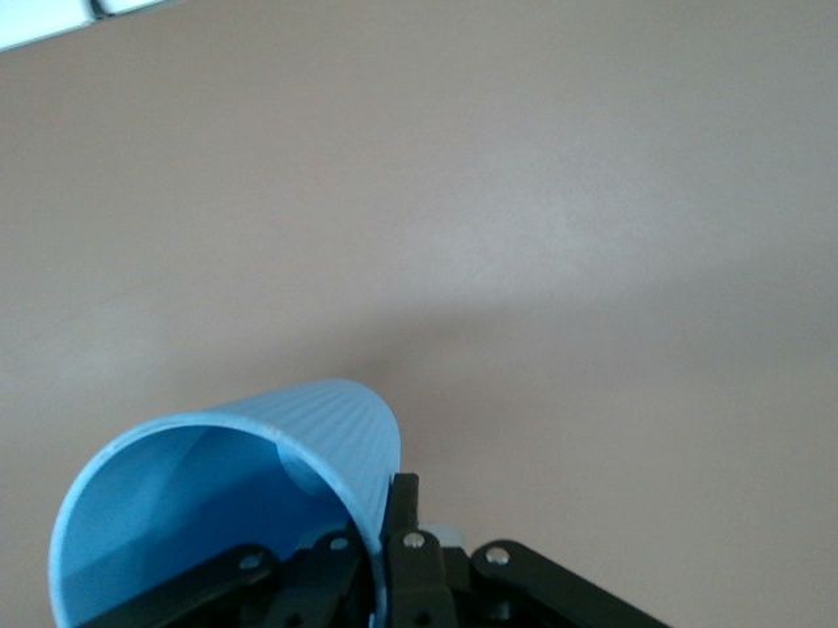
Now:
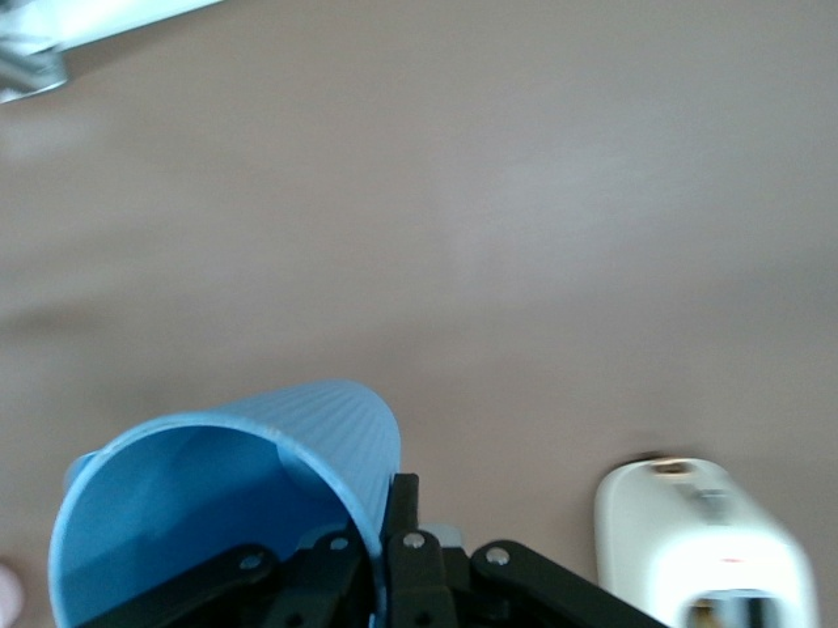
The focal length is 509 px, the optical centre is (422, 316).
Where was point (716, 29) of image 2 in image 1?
[508, 137]
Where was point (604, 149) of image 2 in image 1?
[371, 293]
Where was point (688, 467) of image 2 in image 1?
out of view
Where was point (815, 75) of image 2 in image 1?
[637, 199]
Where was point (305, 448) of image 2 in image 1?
moved
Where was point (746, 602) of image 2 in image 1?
out of view
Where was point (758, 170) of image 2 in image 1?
[575, 322]
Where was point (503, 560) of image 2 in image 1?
on the gripper
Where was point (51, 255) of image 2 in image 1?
out of view
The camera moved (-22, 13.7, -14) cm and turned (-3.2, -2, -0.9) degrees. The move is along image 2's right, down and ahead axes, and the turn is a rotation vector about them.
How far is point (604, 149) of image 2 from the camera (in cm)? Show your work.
In image 1: (371, 293)
Lens distortion: small
Corrected for the turn = (371, 293) rotated by (3.2, 2, 0.9) degrees = (389, 264)
Disparity in x = 389 − 604 = -215 px
Pixels from centre = 389 − 422 = -33 px
Depth = (focal length × move right − pixels from centre × move ahead) ÷ disparity = (509 × (-22) − (-33) × (-14)) ÷ (-215) = (-11198 − 462) ÷ (-215) = -11660 ÷ (-215) = 54.2 cm
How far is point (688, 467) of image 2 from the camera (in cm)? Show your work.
In image 1: out of view, so can't triangulate
Estimated depth ≈ 53.8 cm
